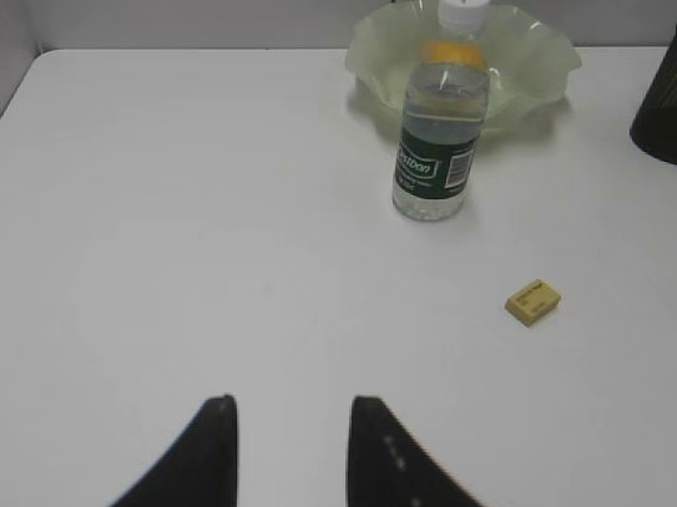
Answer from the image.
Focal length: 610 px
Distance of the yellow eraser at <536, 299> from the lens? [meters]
0.431
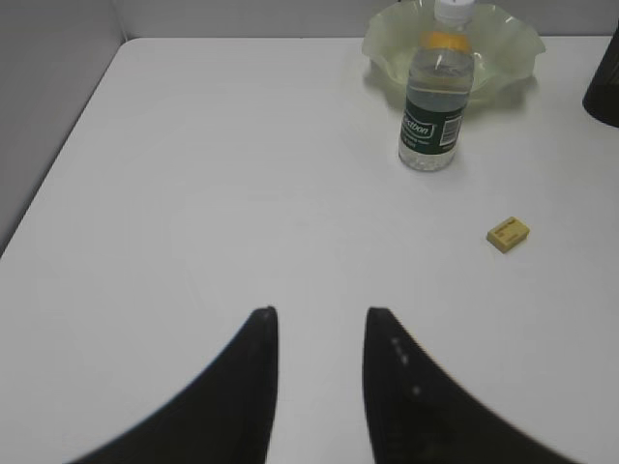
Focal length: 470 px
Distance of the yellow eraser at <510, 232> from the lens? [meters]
0.431
